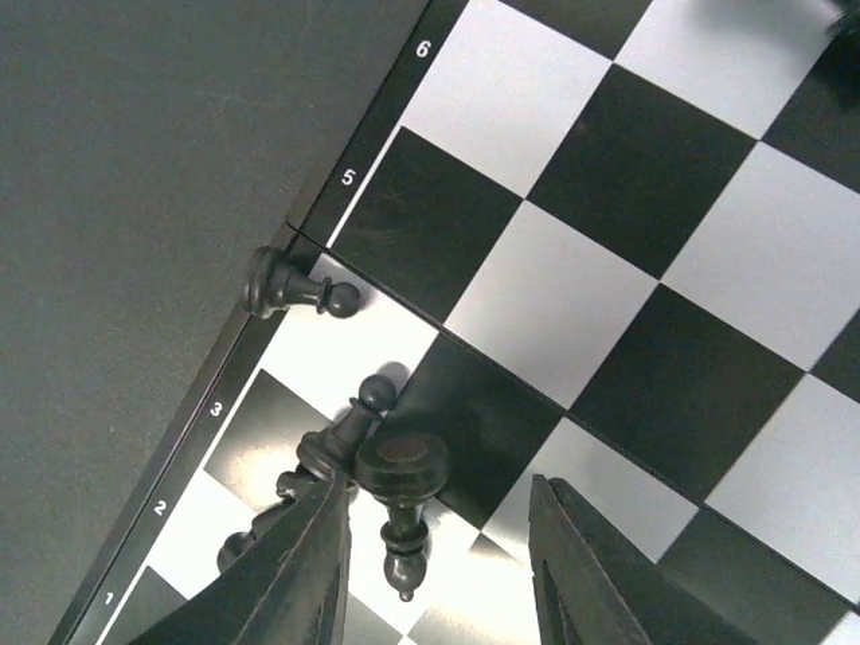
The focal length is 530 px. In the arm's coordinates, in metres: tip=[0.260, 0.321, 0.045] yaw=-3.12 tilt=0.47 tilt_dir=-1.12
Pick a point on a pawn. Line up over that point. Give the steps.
Pawn: pixel (289, 285)
Going straight down, the gripper lands at: (450, 488)
Error right in the image ~ -0.036 m
Error up in the image ~ 0.042 m
Image right, in the arm's axes = (cos(yaw), sin(yaw)) = (cos(-3.12), sin(-3.12)) = (-1.000, -0.022)
Image up, in the arm's axes = (-sin(yaw), cos(yaw)) = (0.022, -1.000)
Move = error right * image right + error up * image up = -0.036 * (-1.000, -0.022) + 0.042 * (0.022, -1.000) = (0.037, -0.041) m
New position = tip + move = (0.260, 0.321) + (0.037, -0.041) = (0.297, 0.280) m
Length of the move = sqrt(0.037**2 + (-0.041)**2) = 0.055 m
Lined up to begin with (within 0.02 m)? 0.055 >= 0.02, so no
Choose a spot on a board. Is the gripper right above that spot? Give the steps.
Board: pixel (593, 175)
Going straight down, the gripper lands at: (450, 488)
Error right in the image ~ 0.028 m
Error up in the image ~ 0.063 m
Image right, in the arm's axes = (cos(yaw), sin(yaw)) = (cos(-3.12), sin(-3.12)) = (-1.000, -0.022)
Image up, in the arm's axes = (-sin(yaw), cos(yaw)) = (0.022, -1.000)
Move = error right * image right + error up * image up = 0.028 * (-1.000, -0.022) + 0.063 * (0.022, -1.000) = (-0.027, -0.064) m
New position = tip + move = (0.260, 0.321) + (-0.027, -0.064) = (0.233, 0.257) m
Length of the move = sqrt((-0.027)**2 + (-0.064)**2) = 0.069 m
Lined up (within 0.02 m)? 0.069 >= 0.02, so no
